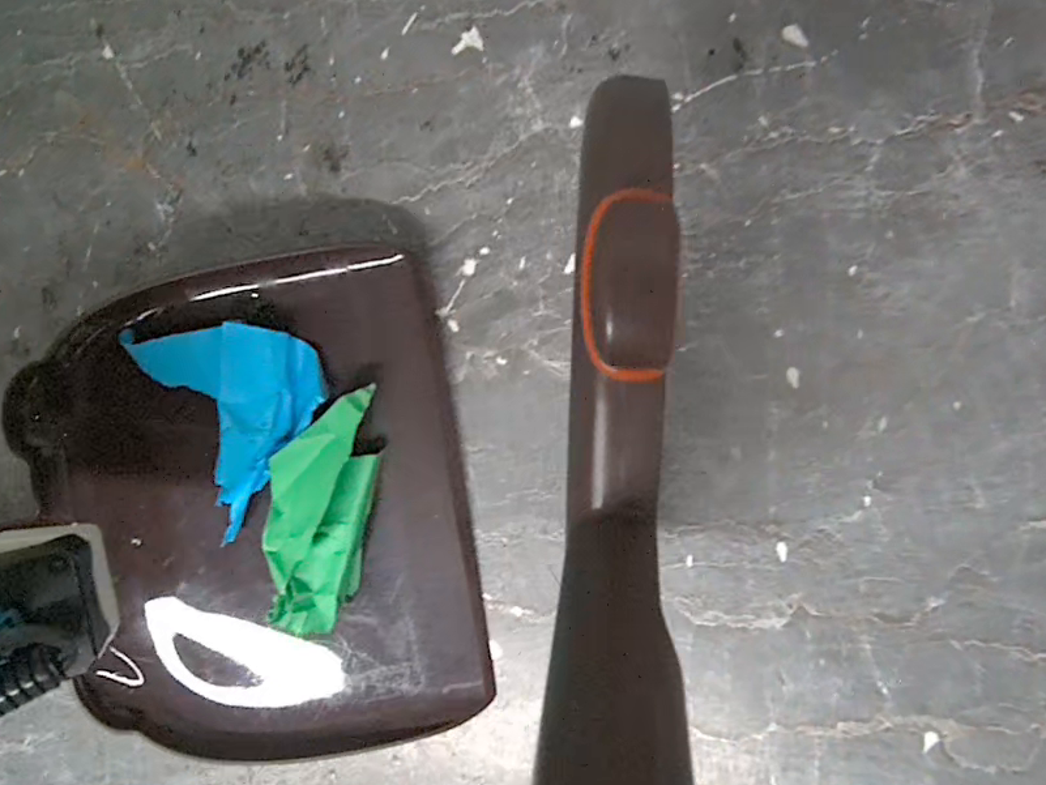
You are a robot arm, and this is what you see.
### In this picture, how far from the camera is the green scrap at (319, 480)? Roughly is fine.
31 cm

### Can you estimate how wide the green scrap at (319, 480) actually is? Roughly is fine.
3 cm

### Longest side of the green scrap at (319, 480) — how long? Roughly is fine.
8 cm

